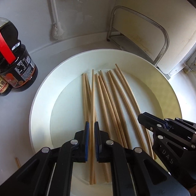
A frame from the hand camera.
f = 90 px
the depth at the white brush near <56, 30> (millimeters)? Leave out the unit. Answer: 197
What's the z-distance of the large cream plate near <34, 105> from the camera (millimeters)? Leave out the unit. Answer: 118
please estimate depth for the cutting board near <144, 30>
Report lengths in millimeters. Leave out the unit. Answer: 171
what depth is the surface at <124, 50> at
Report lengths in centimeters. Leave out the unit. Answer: 27.6
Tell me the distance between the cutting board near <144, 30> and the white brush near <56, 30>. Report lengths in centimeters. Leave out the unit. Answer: 24.3
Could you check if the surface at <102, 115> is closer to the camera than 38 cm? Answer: Yes.
